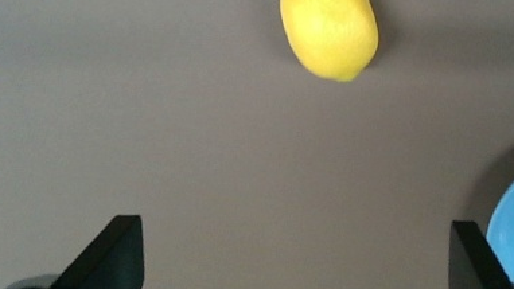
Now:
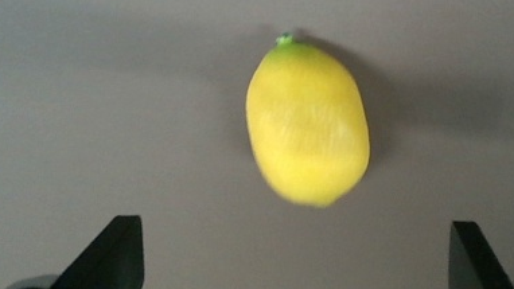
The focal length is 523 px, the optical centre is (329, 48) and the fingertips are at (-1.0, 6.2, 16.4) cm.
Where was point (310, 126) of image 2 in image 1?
[329, 12]
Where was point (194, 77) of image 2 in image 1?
out of view
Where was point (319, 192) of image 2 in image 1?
[341, 67]
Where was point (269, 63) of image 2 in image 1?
out of view
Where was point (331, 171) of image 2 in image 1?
[349, 47]
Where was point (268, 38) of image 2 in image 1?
out of view
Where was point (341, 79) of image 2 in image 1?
out of view
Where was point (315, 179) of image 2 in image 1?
[337, 55]
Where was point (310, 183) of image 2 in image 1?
[333, 59]
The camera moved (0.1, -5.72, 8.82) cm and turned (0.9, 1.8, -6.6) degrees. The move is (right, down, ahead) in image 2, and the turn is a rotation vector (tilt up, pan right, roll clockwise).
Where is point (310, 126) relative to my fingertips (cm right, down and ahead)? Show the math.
Match in image 1: (329, 12)
Lens distortion: small
Without the rotation = (329, 12) rotated by (-0.9, -1.8, 6.6) degrees = (316, 20)
Disparity in y = 20 - 126 = -106 px
Pixels from centre = 20 - 48 = -28 px
Depth = (focal length · move down - pixels from centre · move ahead) / disparity = (523 · (-5.72) - (-28) · 8.82) / (-106) = (-2991.56 - (-246.96)) / (-106) = -2744.6 / (-106) = 25.9 cm
Right of the camera = (x - centre x) · depth / focal length = (310 - 329) · 25.9 / 523 = -0.9 cm
Down from the camera = (y - centre y) · depth / focal length = (126 - 48) · 25.9 / 523 = 3.9 cm
Offset = (right, down, depth) - fingertips = (-0.9, 3.9, 25.9) - (-1.0, 6.2, 16.4) = (0.1, -2.3, 9.5) cm
Between the fingers? no
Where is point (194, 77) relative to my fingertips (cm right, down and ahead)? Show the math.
Match in image 1: out of view, so can't triangulate
Depth by eye ≈ 31.2 cm
Right of the camera = (x - centre x) · depth / focal length = (194 - 329) · 31.2 / 523 = -8.1 cm
Down from the camera = (y - centre y) · depth / focal length = (77 - 48) · 31.2 / 523 = 1.7 cm
Offset = (right, down, depth) - fingertips = (-8.1, 1.7, 31.2) - (-1.0, 6.2, 16.4) = (-7.1, -4.5, 14.8) cm
Between the fingers? no
